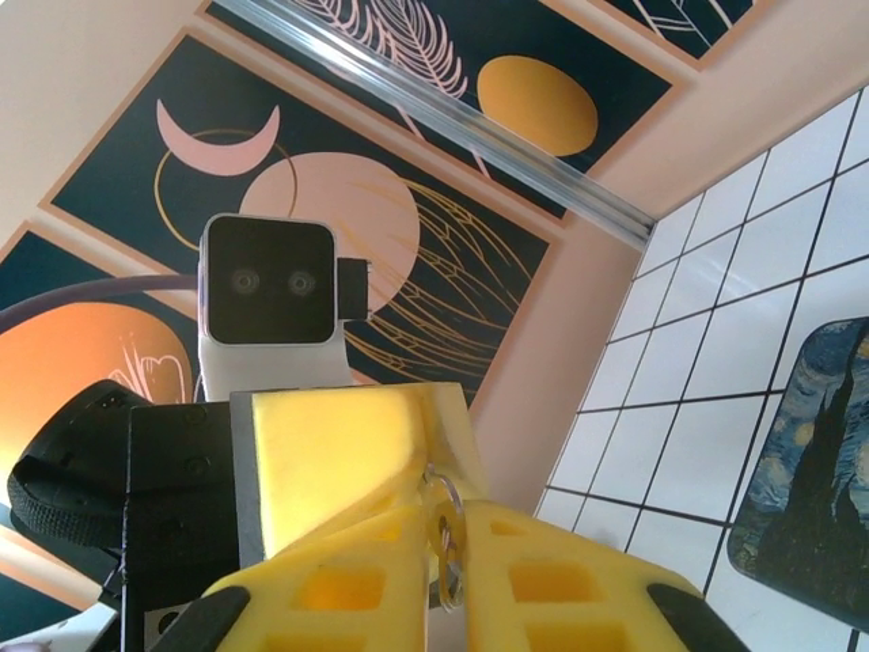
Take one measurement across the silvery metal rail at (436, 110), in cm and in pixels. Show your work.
True span ≈ 5.0 cm
Edge pixels: (428, 126), (446, 95)
Apparent span = √((446 − 428)² + (126 − 95)²) = 36 px
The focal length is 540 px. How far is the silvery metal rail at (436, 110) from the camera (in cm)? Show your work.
Depth = focal length × true span / apparent span = 540 × 5.0 / 36 = 75.0 cm
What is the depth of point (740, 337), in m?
0.445
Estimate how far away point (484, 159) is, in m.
0.811
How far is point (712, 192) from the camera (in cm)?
63.7
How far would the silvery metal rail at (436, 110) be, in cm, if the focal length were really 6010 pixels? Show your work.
Depth = focal length × true span / apparent span = 6010 × 5.0 / 36 = 834.7 cm
